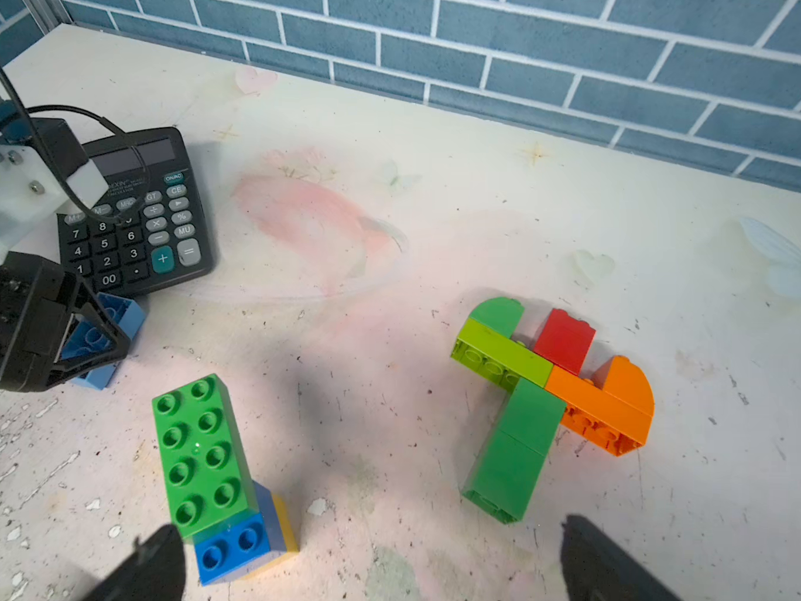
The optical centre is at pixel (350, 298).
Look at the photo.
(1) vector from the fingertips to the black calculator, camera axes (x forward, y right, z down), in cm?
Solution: 24.5, -19.2, -9.5
